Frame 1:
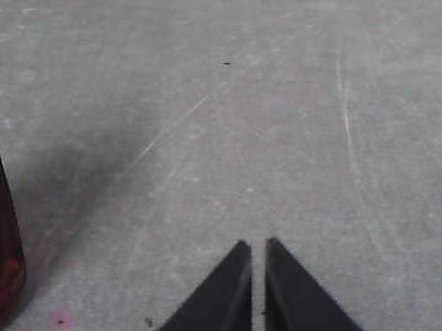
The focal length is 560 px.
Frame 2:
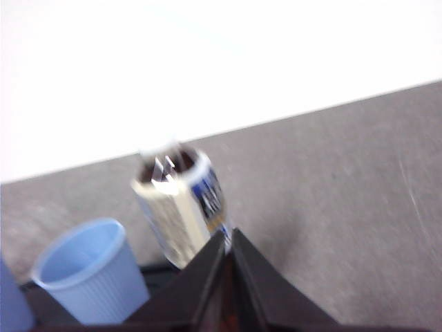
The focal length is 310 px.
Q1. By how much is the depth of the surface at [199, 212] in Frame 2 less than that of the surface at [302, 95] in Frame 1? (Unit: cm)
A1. 19.6

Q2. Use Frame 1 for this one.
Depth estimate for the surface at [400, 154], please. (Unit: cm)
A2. 36.1

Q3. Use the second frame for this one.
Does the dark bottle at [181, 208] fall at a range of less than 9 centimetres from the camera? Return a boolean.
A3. False

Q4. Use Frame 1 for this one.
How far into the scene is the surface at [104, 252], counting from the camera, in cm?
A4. 28.2

